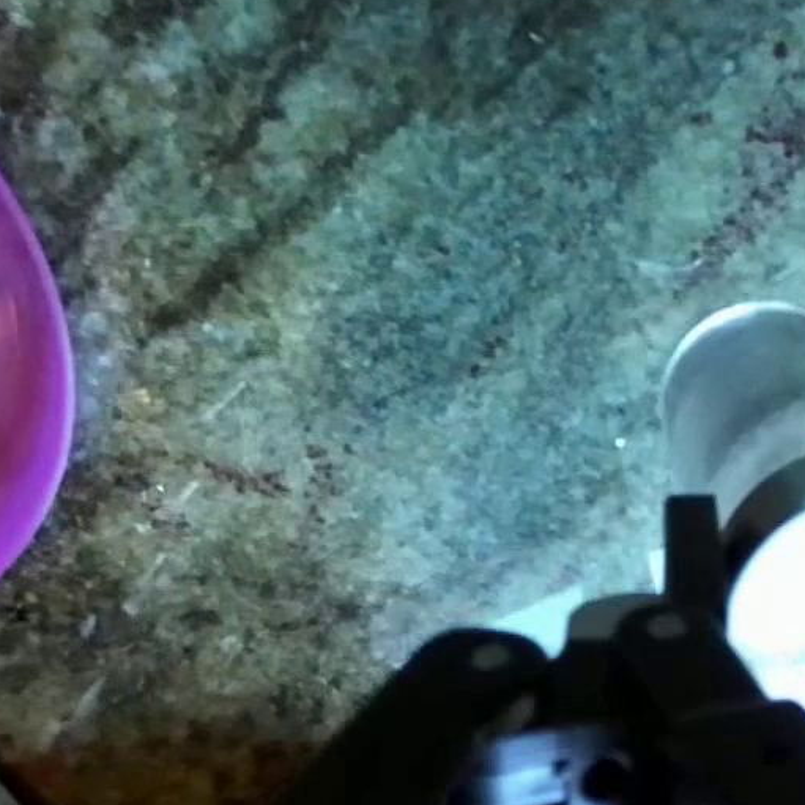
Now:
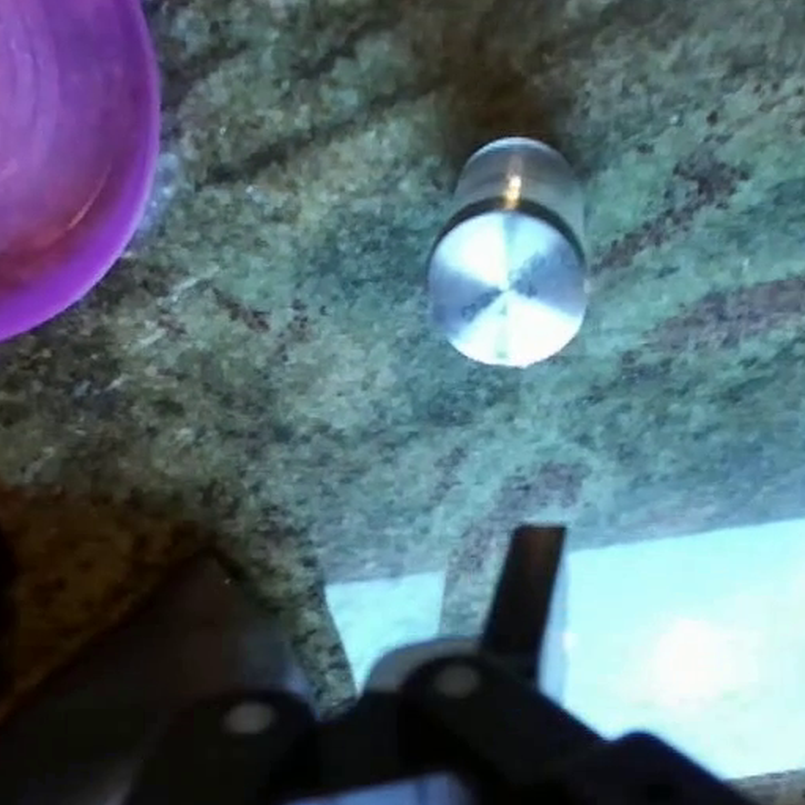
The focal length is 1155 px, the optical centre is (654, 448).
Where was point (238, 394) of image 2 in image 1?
[279, 579]
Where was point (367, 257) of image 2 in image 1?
[382, 367]
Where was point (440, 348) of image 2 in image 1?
[509, 453]
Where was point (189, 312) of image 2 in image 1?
[185, 499]
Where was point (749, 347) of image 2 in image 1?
out of view
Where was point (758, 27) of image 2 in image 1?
out of view
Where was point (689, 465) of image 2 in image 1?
out of view
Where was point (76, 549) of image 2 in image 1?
out of view
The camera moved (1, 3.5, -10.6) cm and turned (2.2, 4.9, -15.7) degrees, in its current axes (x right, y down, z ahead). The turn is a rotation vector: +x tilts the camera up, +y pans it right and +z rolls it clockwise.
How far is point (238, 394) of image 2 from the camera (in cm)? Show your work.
Same point in image 1: (279, 579)
Lens distortion: small
Without the rotation = (279, 579) rotated by (-2.2, -4.9, 15.7) degrees = (137, 504)
Shift in y = 504 - 394 = 110 px
Pixels from centre = 504 - 448 = 56 px
Depth = (focal length * move down - pixels from centre * move ahead) / shift = (1155 * 3.5 - 56 * (-10.6)) / 110 = (4042.5 - (-593.6)) / 110 = 4636.1 / 110 = 42.1 cm
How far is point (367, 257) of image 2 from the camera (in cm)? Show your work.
Same point in image 1: (382, 367)
Lens distortion: small
Without the rotation = (382, 367) rotated by (-2.2, -4.9, 15.7) degrees = (305, 324)
Shift in y = 324 - 257 = 67 px
Pixels from centre = 324 - 448 = -124 px
Depth = (focal length * move down - pixels from centre * move ahead) / shift = (1155 * 3.5 - (-124) * (-10.6)) / 67 = (4042.5 - 1314.4) / 67 = 2728.1 / 67 = 40.7 cm
